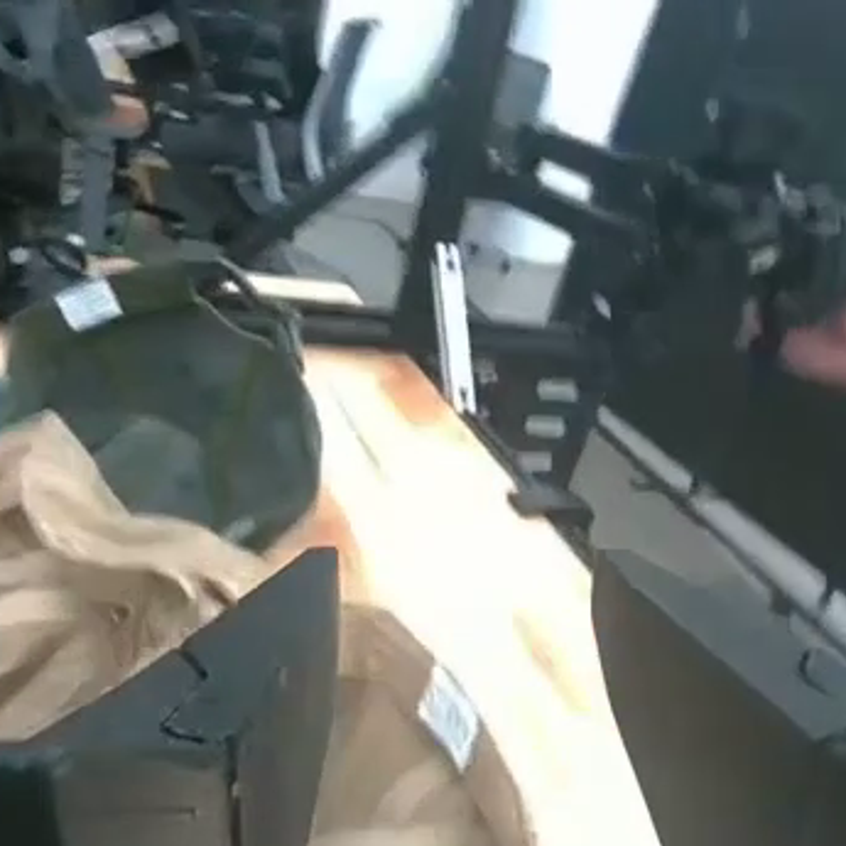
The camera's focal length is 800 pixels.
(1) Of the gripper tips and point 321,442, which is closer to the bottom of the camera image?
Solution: The gripper tips
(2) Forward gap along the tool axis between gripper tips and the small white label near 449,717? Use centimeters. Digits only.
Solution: 13.7
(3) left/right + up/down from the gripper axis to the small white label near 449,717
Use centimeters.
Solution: 0.7 right, 13.1 down
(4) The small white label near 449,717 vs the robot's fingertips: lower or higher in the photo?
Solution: Lower
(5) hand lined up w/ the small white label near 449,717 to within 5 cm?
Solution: No
